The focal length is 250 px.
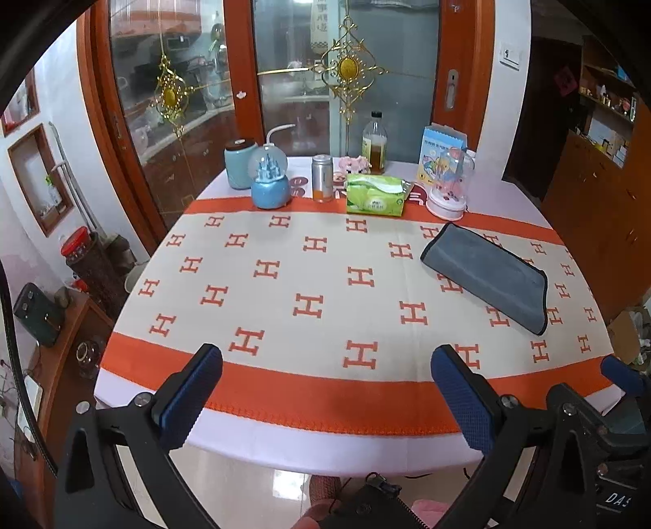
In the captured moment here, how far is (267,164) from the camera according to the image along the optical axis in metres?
0.533

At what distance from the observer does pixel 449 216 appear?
0.554m

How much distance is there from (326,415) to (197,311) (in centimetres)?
27.8

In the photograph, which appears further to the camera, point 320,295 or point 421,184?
point 421,184

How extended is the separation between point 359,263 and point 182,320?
1.127ft

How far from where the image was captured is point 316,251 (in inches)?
19.45

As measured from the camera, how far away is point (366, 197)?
0.535 metres

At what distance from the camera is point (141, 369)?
319mm

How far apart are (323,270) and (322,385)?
0.213 metres

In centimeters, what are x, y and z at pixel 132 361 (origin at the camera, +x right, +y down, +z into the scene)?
(-33.5, 15.0, 32.6)

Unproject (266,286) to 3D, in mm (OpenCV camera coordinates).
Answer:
(-101, 18, 437)

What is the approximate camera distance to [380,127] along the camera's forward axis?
2.038ft

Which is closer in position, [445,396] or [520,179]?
[445,396]

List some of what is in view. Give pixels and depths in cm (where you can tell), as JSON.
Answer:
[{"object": "blue snow globe", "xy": [271, 183], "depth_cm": 55.1}, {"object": "box", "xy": [440, 147]}, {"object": "bottle", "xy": [374, 145], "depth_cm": 64.5}, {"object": "grey towel", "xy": [488, 277], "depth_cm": 41.8}, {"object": "green tissue pack", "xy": [376, 195], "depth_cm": 53.1}, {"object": "metal can", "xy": [322, 177], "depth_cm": 56.7}]

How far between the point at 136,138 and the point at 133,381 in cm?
112.9

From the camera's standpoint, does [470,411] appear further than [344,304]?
No

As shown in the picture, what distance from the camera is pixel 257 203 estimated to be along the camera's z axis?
0.585 meters

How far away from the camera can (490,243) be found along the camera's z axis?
490 millimetres
